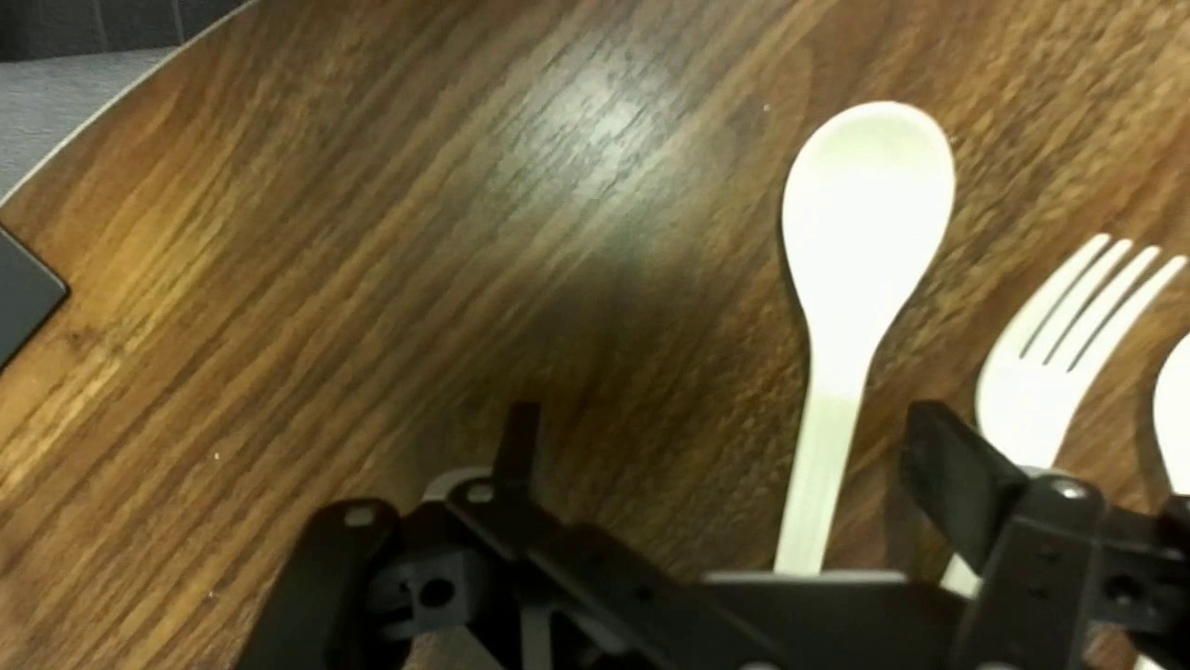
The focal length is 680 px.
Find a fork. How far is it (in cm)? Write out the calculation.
Pixel: (1023, 401)
Endpoints: (1021, 308), (1105, 363)
Size in the image = √((1105 - 1021)² + (363 - 308)²) = 100 px
Real size ≈ 2.4 cm
Depth = focal length · real size / size in the image = 680 · 2.4 / 100 = 16.3 cm
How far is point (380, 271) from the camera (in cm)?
16.4
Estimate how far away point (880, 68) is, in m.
0.16
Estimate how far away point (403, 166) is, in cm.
16.0
